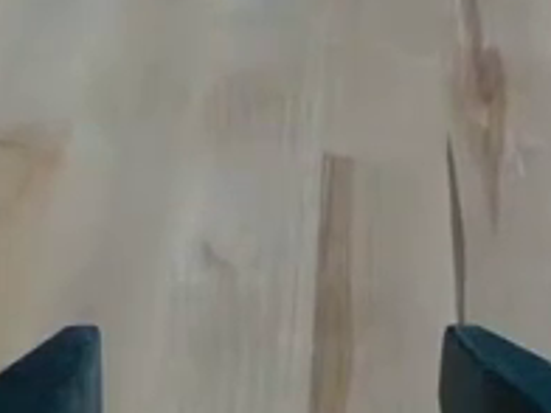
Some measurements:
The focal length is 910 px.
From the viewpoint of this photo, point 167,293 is 27.7 cm away.
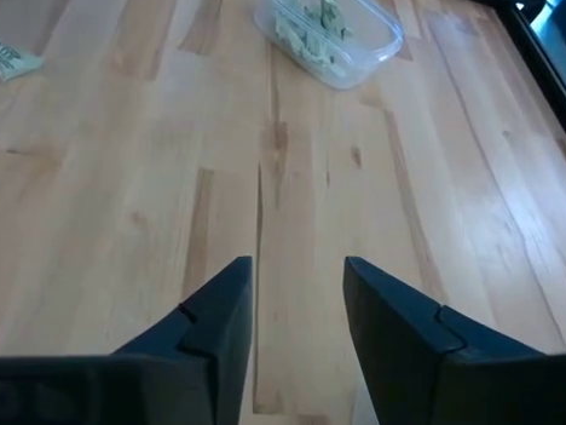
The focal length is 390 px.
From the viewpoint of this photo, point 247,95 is 33.4 cm away.
